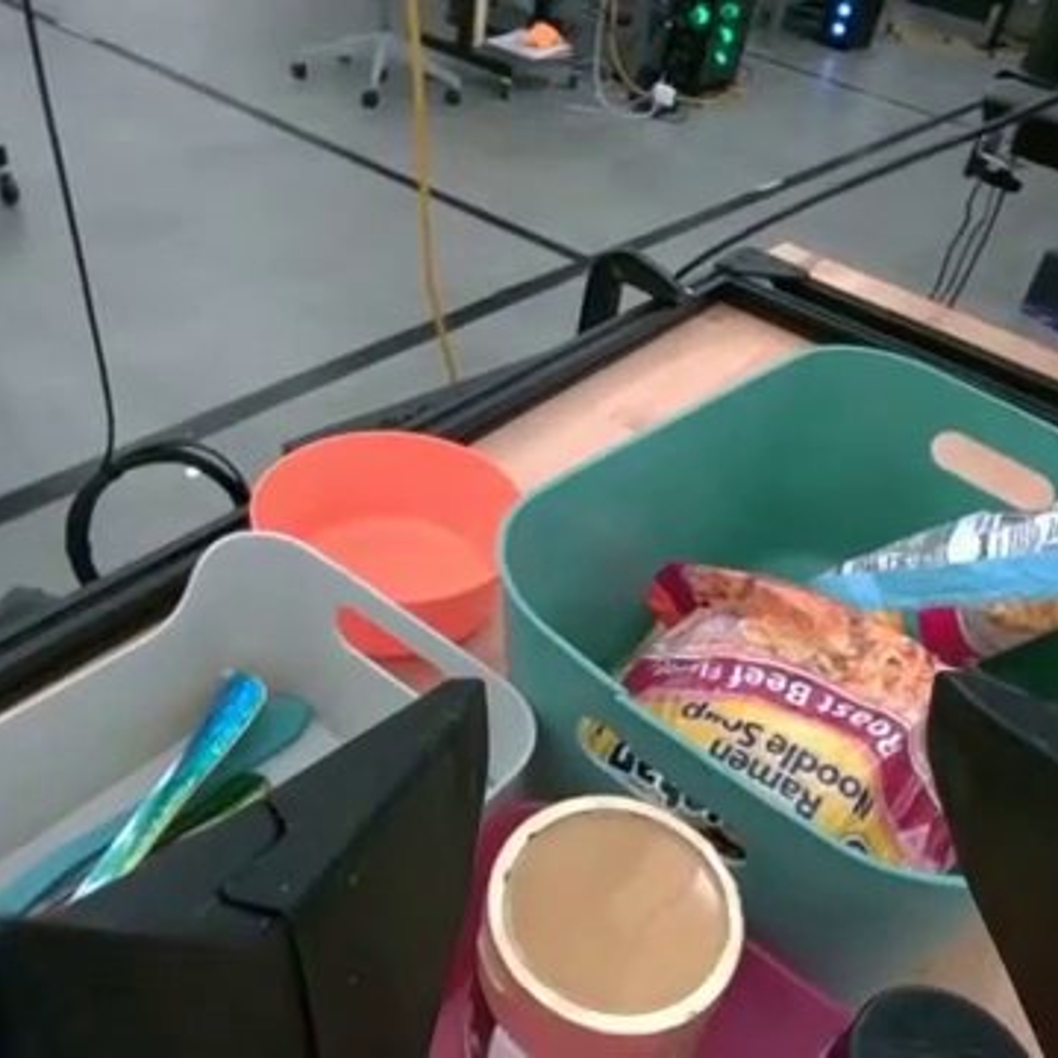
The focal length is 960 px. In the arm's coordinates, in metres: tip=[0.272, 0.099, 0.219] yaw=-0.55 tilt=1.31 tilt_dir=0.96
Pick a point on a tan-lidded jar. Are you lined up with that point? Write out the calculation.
Tan-lidded jar: pixel (606, 912)
Spot straight below the gripper: below the image
Offset right in the image ≈ 0.012 m
Offset up in the image ≈ 0.051 m
Image right, in the arm's axes = (cos(yaw), sin(yaw)) = (cos(-0.55), sin(-0.55)) = (0.853, -0.523)
Image up, in the arm's axes = (-sin(yaw), cos(yaw)) = (0.523, 0.853)
Move = offset right × image right + offset up × image up = 0.012 × (0.853, -0.523) + 0.051 × (0.523, 0.853) = (0.037, 0.037) m
Goal = tip + move = (0.272, 0.099) + (0.037, 0.037) = (0.309, 0.136) m
Distance to move = √(0.037² + 0.037²) = 0.052 m
Lined up (within 0.02 m)? 0.052 ≥ 0.02, so no
